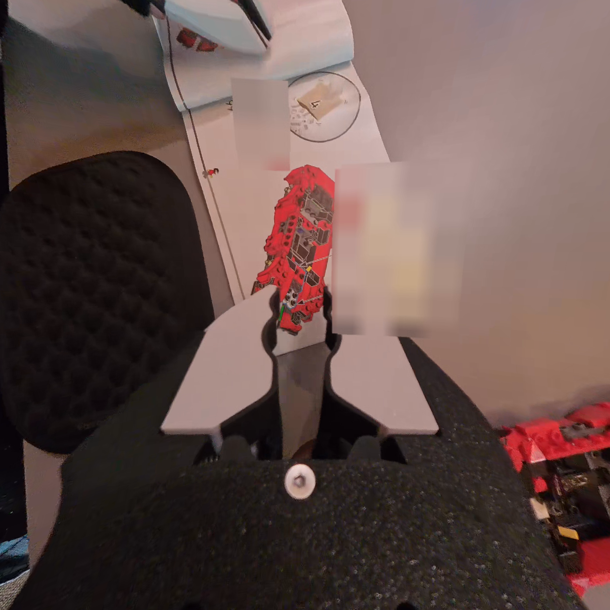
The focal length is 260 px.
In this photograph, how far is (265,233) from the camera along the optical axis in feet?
0.557

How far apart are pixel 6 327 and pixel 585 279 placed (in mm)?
347

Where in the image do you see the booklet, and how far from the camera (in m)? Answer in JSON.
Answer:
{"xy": [244, 211], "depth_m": 0.172}

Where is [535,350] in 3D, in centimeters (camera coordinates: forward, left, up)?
(15.1, -13.6, -2.7)

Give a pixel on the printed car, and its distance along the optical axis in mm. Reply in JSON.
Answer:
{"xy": [297, 237], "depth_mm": 168}

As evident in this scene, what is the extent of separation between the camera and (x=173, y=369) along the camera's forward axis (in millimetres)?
79

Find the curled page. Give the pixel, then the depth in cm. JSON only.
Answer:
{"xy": [307, 46], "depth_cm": 17.5}

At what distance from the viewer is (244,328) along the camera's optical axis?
94 millimetres

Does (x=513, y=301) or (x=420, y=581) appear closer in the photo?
(x=420, y=581)

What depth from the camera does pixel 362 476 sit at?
5.0 cm

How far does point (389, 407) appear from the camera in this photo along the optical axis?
0.068 m

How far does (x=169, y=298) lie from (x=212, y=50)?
171 millimetres

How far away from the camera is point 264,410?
0.231 ft

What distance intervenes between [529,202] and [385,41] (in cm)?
15.2

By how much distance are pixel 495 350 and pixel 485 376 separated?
17 millimetres

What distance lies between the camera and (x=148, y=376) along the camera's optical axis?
0.472 ft

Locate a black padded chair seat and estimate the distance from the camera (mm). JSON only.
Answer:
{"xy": [92, 297], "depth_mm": 151}

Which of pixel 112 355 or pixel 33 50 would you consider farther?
pixel 33 50

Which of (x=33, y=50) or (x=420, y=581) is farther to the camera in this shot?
(x=33, y=50)

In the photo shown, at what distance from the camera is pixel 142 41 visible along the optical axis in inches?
7.72

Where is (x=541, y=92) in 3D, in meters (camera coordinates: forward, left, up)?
(0.172, -0.159, 0.143)
